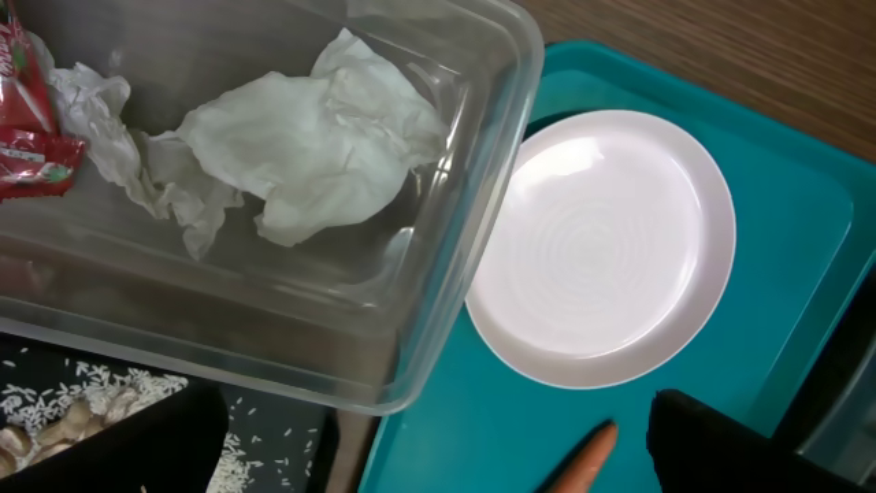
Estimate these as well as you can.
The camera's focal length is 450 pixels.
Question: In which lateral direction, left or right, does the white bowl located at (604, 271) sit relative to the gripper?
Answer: Right.

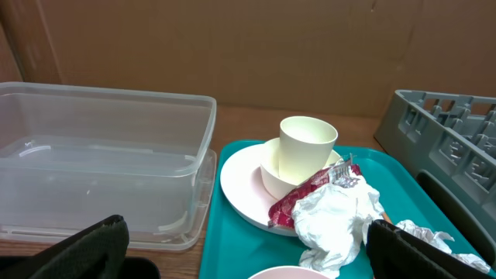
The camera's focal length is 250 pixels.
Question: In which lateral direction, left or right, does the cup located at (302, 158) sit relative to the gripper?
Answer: Right.

